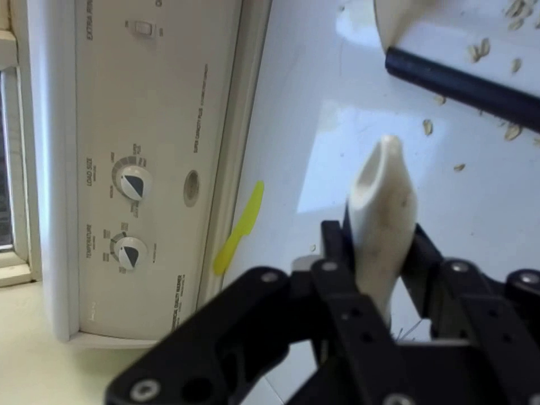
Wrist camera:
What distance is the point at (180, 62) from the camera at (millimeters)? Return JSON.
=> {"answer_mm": 433}
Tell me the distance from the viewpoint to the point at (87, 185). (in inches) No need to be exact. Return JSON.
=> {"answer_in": 19}
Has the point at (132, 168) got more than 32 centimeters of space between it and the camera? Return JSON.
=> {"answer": true}
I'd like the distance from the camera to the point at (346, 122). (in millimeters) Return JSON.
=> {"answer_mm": 329}
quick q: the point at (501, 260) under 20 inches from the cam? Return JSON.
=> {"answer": true}
